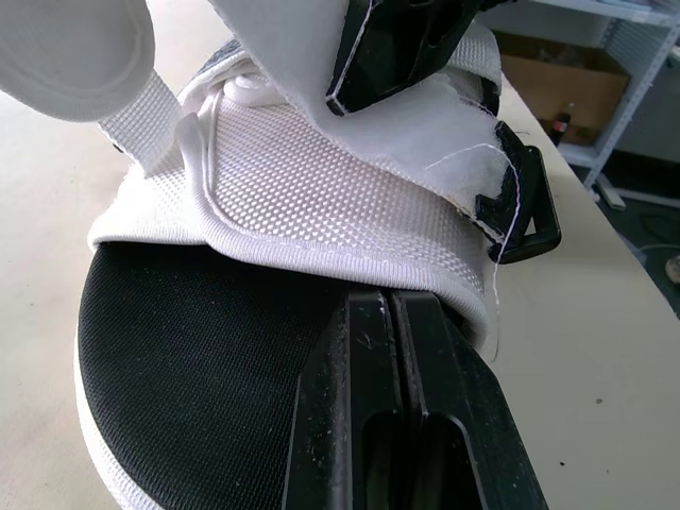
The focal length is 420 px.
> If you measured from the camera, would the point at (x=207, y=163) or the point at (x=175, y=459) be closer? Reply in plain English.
The point at (x=175, y=459), I think.
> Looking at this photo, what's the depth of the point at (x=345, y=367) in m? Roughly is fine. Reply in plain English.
Approximately 0.06m.
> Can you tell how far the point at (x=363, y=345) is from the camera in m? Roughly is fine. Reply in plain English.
I'd say 0.06m.
